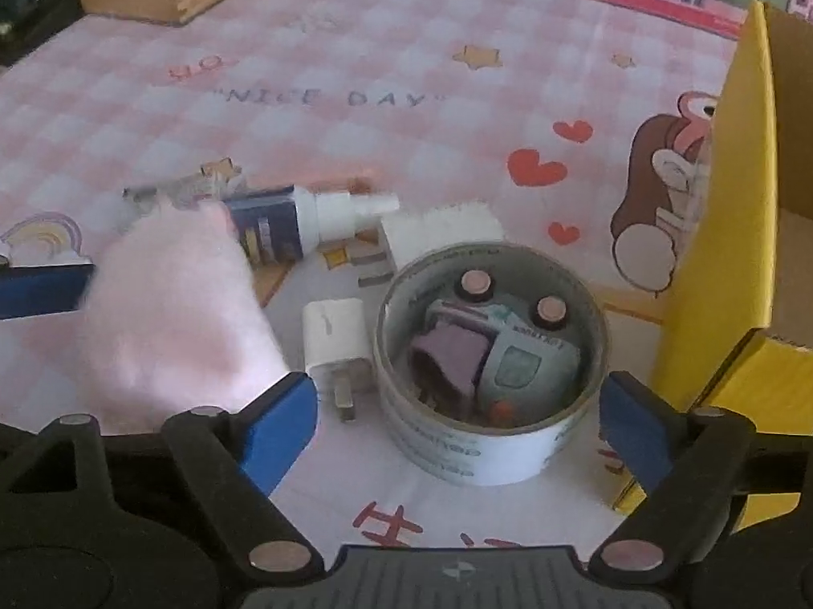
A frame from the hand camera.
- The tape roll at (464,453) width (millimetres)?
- roughly 78 mm
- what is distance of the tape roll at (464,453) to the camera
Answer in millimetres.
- roughly 187 mm
